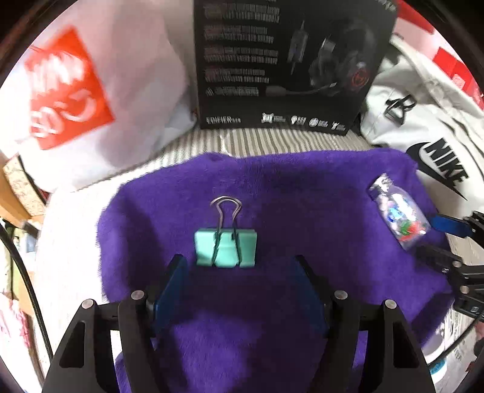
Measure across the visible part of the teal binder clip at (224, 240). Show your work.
Real size ≈ 5.6 cm
Edge pixels: (223, 267), (228, 196)
Size in pixels = √((228 − 223)² + (267 − 196)²) = 71 px
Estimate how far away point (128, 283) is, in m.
0.093
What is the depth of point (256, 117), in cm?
19.9
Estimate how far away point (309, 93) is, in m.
0.169
